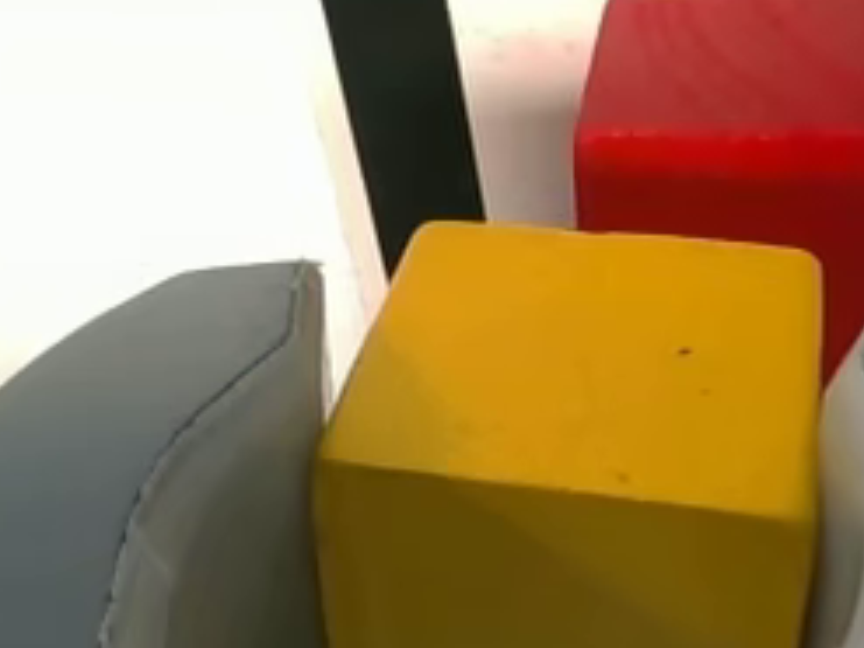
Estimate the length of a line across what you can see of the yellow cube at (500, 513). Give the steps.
Physical size: about 3.8 cm
Opposite edges: (315, 500), (818, 537)
Size in the image = sqrt((818 - 315)^2 + (537 - 500)^2) = 504 px
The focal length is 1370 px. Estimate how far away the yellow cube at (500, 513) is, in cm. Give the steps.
Distance from the camera = focal length * physical size / size in the image = 1370 * 3.8 / 504 = 10.3 cm
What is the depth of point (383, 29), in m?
0.195
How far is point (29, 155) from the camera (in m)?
0.225
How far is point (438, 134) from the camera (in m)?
0.204
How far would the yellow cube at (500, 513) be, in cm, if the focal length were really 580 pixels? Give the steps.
Distance from the camera = focal length * physical size / size in the image = 580 * 3.8 / 504 = 4.4 cm
